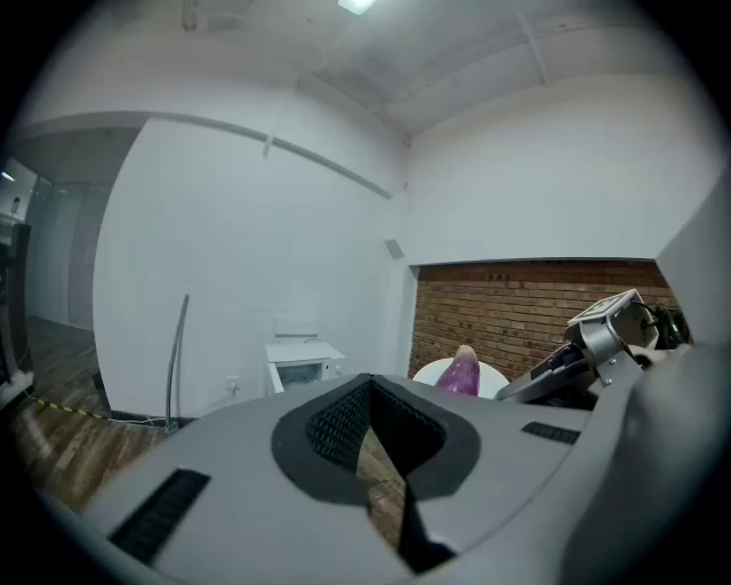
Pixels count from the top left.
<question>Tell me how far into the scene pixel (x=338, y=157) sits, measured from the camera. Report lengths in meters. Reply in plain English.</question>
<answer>Looks like 1.21 m.</answer>
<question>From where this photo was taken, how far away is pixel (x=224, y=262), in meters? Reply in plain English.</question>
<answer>It's roughly 0.87 m from the lens.</answer>
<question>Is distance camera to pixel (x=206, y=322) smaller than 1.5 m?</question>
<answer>yes</answer>
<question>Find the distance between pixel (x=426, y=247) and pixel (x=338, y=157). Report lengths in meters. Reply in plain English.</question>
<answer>Just about 1.09 m.</answer>
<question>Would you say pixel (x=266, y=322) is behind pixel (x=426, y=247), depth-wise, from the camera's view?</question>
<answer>no</answer>
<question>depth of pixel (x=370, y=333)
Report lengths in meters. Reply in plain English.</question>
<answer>About 1.58 m from the camera.</answer>
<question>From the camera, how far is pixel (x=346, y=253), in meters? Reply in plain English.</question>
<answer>Close to 1.39 m.</answer>
